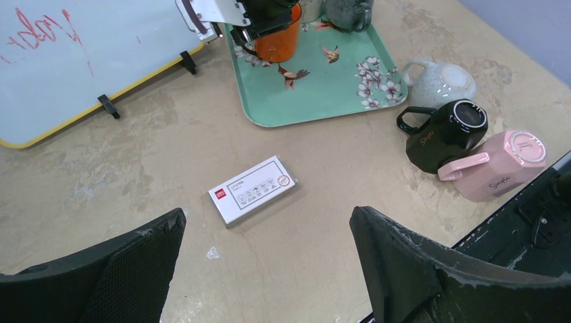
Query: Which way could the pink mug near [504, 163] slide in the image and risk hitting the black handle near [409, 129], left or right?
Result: left
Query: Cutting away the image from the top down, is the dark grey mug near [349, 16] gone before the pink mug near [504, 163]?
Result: yes
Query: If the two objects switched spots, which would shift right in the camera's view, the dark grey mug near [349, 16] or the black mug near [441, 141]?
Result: the dark grey mug
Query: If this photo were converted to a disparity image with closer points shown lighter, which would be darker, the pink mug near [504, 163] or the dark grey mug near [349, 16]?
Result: the dark grey mug
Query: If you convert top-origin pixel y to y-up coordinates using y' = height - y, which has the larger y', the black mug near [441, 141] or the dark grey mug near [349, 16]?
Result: the dark grey mug
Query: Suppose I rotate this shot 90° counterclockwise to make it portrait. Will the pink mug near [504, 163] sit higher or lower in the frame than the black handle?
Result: higher
